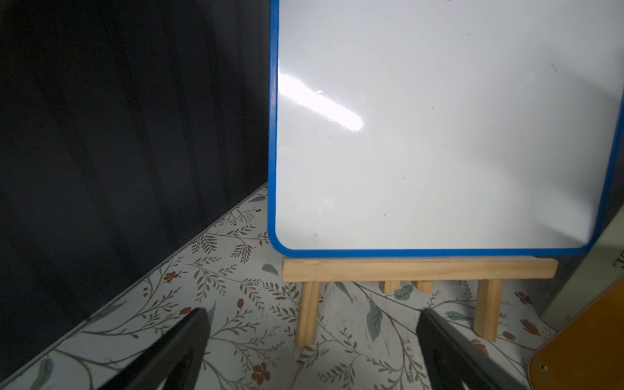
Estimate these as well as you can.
**Question:** Of point (523, 50) and point (250, 204), which one is farther from the camera?
**Answer:** point (250, 204)

**Question:** Depth-wise, which is further back, point (327, 215) or point (151, 311)?
**Answer:** point (151, 311)

**Question:** How far does point (151, 208) lie from the point of view of this shot?
**Answer:** 10.4 inches

**Question:** Estimate how far from the lens point (390, 79) is.
**Answer:** 6.0 inches

**Question:** Tell me the distance from the camera to point (193, 210).
**Answer:** 12.8 inches

